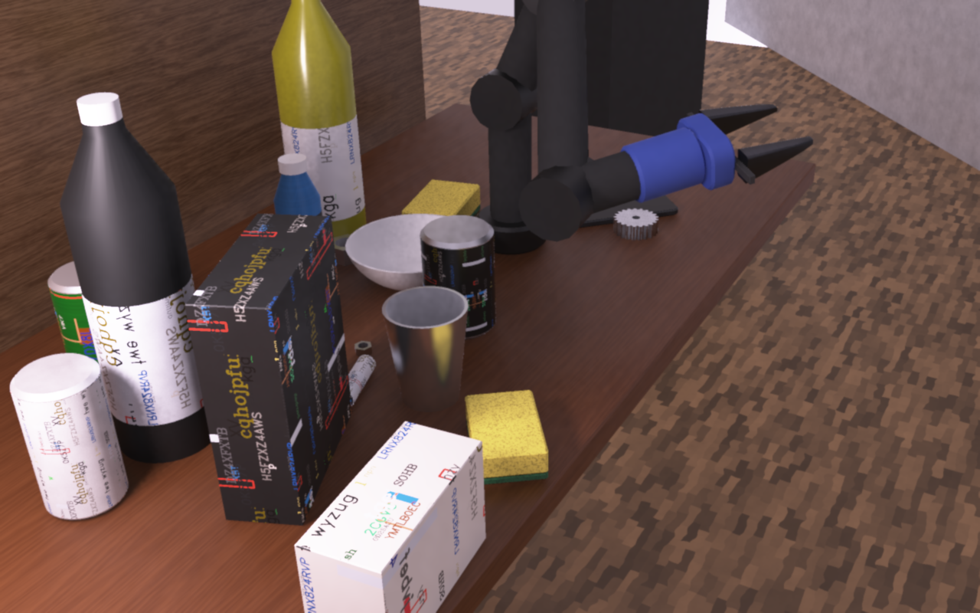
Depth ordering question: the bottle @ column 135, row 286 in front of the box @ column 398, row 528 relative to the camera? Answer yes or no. no
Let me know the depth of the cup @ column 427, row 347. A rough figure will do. 92 centimetres
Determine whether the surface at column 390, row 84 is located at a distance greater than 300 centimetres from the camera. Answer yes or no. no
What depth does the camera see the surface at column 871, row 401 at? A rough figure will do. 259 centimetres
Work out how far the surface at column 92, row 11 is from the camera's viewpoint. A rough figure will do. 115 centimetres
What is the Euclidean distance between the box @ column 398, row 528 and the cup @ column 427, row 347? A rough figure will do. 26 centimetres
